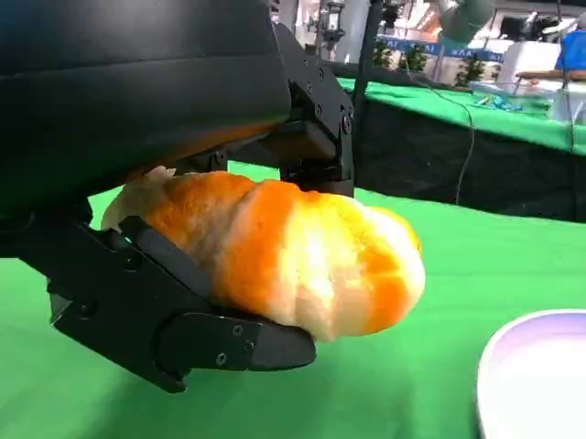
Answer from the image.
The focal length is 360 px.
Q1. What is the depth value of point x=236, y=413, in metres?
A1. 0.156 m

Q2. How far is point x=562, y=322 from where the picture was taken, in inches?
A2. 7.8 in

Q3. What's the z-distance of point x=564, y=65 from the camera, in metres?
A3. 0.746 m

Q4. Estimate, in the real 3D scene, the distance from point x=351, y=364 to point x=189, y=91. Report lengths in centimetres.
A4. 16.7 cm

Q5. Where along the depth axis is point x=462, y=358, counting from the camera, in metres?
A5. 0.202 m

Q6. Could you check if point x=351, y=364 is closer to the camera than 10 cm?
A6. No

